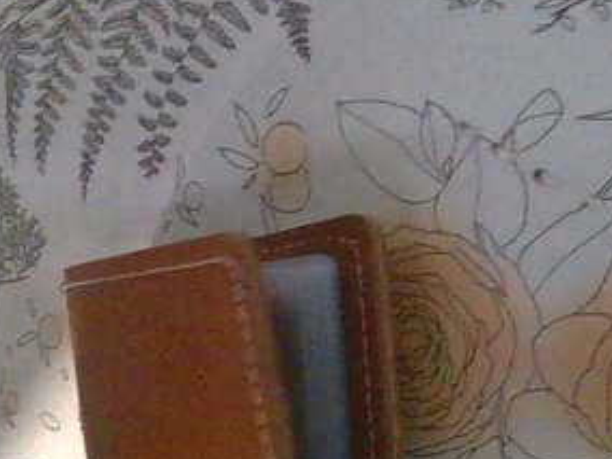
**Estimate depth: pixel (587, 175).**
0.130 meters from the camera.

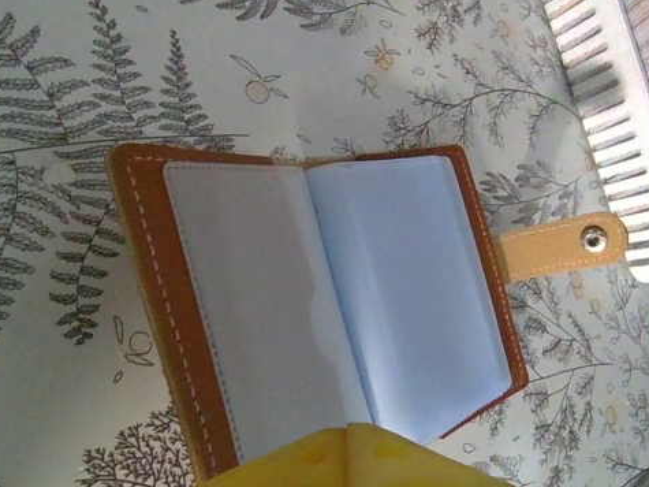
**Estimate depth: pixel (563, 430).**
0.233 meters from the camera.

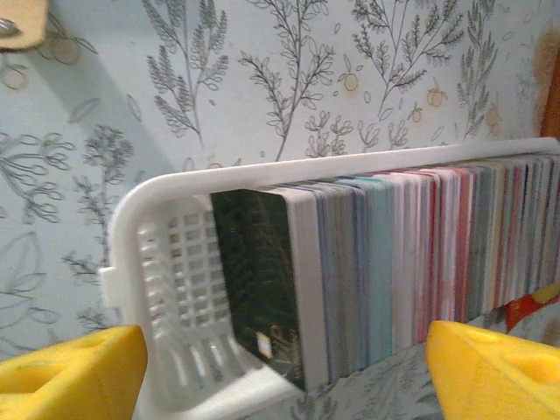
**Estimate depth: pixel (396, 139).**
0.209 meters from the camera.

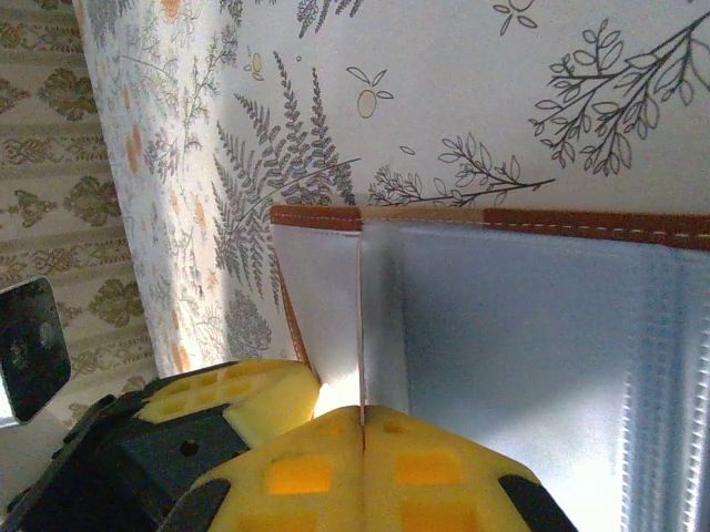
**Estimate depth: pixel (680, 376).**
0.072 meters from the camera.

